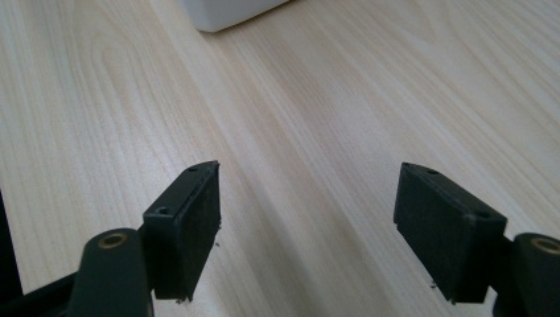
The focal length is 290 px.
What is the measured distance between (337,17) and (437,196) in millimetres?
139

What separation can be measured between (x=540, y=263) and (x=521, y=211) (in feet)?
0.323

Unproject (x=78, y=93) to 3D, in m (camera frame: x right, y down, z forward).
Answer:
(-0.113, -0.037, 0.160)

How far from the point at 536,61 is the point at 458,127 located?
0.067m

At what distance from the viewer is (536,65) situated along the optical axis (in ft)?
0.529

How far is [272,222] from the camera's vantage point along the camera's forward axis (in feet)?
0.437

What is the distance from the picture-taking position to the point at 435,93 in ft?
0.513

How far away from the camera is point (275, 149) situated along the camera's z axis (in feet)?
0.479

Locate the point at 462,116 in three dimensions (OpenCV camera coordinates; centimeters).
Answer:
(9.7, -2.2, 15.1)

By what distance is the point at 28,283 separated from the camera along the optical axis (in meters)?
0.125

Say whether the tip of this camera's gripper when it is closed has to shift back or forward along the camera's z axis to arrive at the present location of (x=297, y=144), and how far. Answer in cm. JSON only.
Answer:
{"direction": "forward", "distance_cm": 3.4}

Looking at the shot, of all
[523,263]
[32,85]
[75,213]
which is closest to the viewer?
[523,263]

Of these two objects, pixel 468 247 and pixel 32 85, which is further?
pixel 32 85

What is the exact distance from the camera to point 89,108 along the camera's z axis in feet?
0.511

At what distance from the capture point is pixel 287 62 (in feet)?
0.540

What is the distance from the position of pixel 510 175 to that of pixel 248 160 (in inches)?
5.07

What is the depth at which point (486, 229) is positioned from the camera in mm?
64

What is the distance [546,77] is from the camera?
15.8 centimetres

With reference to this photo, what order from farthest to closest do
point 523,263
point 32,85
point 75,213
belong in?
point 32,85 > point 75,213 > point 523,263

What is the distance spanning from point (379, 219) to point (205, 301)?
0.085 metres

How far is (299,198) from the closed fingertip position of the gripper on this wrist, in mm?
28

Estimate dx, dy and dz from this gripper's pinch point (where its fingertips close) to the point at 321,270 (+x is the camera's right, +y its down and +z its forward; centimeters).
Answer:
(1.0, 4.2, 1.3)

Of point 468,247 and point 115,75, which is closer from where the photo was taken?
point 468,247

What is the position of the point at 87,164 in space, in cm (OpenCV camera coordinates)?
(-9.7, 0.3, 14.5)

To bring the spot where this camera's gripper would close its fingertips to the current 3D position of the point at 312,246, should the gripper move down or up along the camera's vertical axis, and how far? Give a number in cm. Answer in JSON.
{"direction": "down", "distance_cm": 3.3}

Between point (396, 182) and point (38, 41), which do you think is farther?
point (38, 41)
